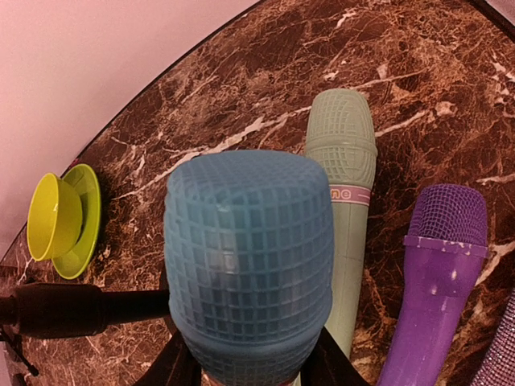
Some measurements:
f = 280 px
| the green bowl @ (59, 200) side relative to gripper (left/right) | left |
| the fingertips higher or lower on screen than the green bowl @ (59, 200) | lower |
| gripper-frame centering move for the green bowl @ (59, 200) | left: 214 millimetres; down: 31 millimetres |
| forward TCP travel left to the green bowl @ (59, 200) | 167 millimetres |
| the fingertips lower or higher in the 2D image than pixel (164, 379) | higher |
